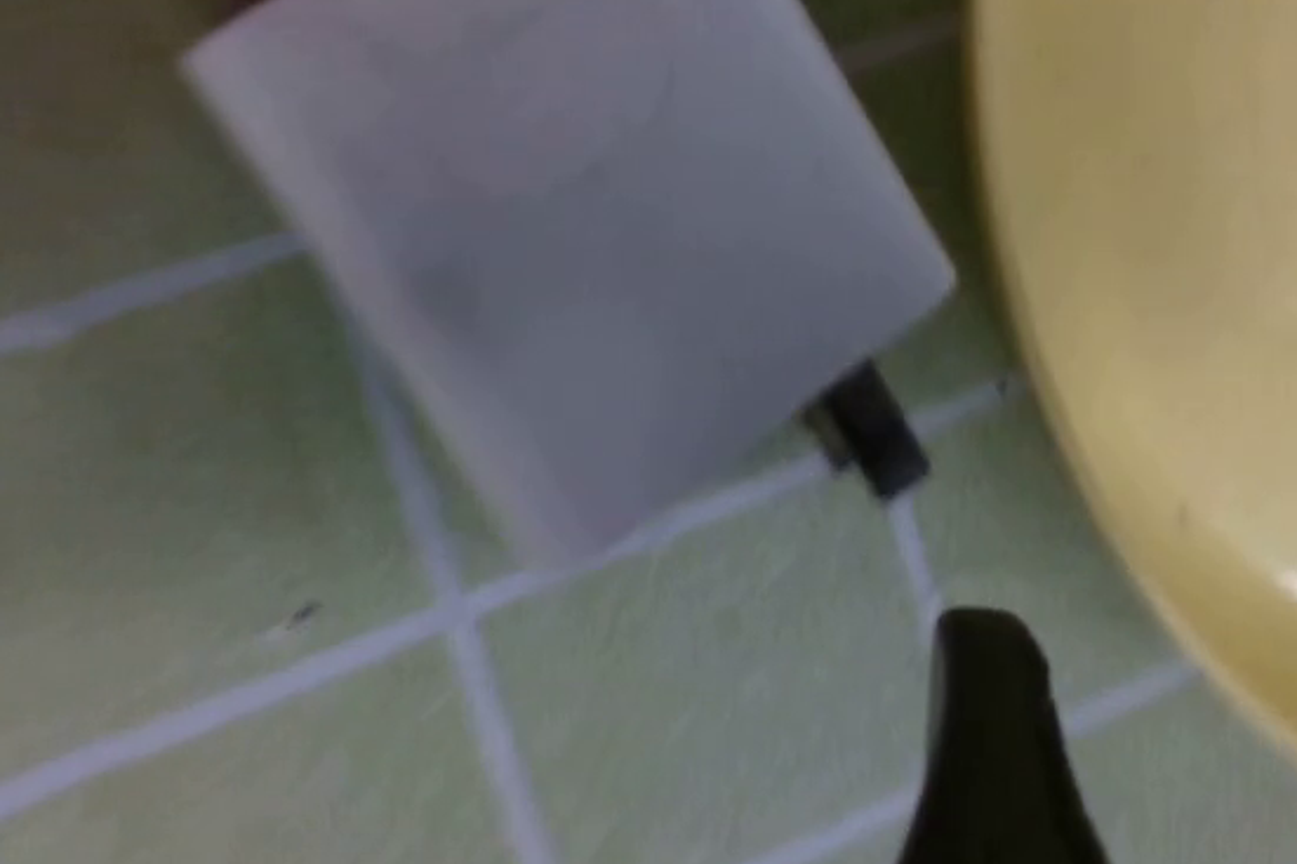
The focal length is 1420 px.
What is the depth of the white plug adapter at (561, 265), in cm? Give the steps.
Physical size ≈ 4.4 cm
Edge pixels: (393, 369), (850, 88)
Size in the image = √((850 - 393)² + (369 - 88)²) = 536 px
Distance = focal length × physical size / size in the image = 1420 × 4.4 / 536 = 11.7 cm
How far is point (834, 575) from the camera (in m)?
0.153
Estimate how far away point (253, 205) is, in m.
0.132
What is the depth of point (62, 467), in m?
0.128
